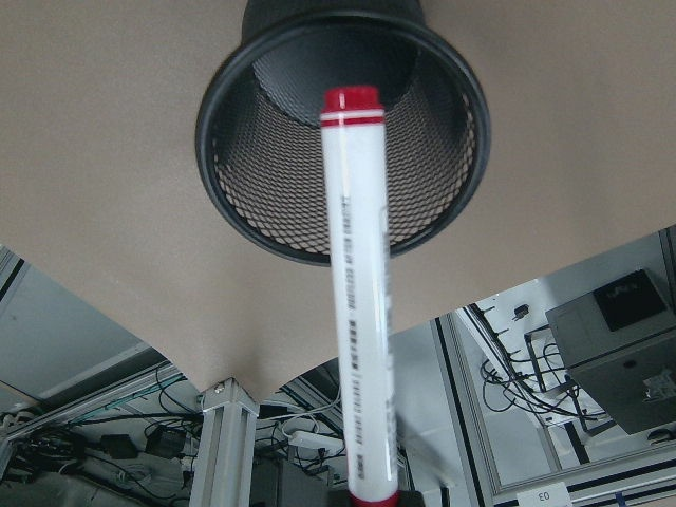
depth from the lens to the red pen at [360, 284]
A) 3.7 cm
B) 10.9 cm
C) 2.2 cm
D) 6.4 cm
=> B) 10.9 cm
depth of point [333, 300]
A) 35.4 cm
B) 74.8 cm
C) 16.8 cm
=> A) 35.4 cm
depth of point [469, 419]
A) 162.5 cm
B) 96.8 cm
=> B) 96.8 cm
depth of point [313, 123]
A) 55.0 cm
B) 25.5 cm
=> B) 25.5 cm
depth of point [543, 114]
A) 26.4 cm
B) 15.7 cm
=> A) 26.4 cm
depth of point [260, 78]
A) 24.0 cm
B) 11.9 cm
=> A) 24.0 cm
